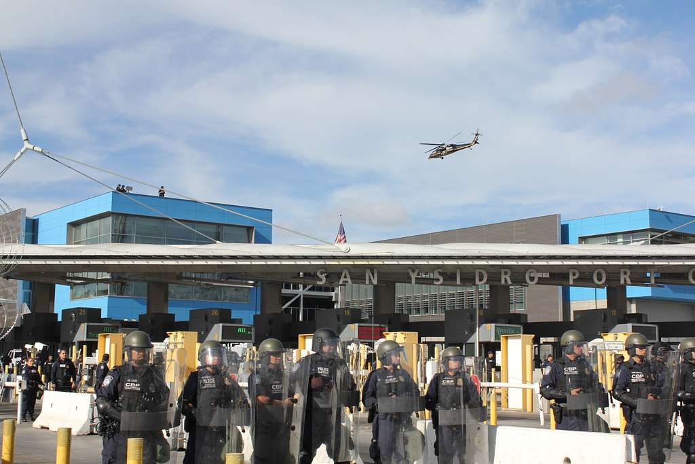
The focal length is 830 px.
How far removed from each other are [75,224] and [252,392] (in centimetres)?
5855

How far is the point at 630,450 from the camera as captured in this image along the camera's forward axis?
10422 mm

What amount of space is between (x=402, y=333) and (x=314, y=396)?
42.4 ft

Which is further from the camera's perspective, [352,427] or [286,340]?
[286,340]

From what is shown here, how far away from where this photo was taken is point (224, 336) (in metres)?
31.5

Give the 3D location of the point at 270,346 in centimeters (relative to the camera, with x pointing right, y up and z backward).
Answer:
(-95, -141, -1023)

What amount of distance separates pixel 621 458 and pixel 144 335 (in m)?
5.69

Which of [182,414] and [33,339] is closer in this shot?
[182,414]

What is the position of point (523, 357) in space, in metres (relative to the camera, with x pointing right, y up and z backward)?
(5.23, -3.73, -24.66)

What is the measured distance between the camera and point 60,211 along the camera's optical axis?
219ft

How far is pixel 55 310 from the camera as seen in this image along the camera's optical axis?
6619 centimetres

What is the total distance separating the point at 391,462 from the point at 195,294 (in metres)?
55.4

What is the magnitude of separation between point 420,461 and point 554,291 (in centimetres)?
5369

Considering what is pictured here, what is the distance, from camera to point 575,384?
36.7 feet

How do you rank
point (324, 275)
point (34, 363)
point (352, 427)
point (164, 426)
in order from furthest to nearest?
point (324, 275)
point (34, 363)
point (352, 427)
point (164, 426)

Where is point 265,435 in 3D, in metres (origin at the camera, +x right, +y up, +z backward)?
(-0.99, -2.46, -10.08)

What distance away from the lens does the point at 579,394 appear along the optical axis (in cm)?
1114

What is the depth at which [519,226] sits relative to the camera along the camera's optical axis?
66875mm

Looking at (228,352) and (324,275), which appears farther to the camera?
(324,275)

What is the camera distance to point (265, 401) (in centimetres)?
1011

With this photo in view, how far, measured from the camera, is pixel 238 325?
105 feet

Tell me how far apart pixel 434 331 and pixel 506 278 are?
146 inches

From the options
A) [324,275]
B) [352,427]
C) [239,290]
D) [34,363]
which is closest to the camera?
[352,427]
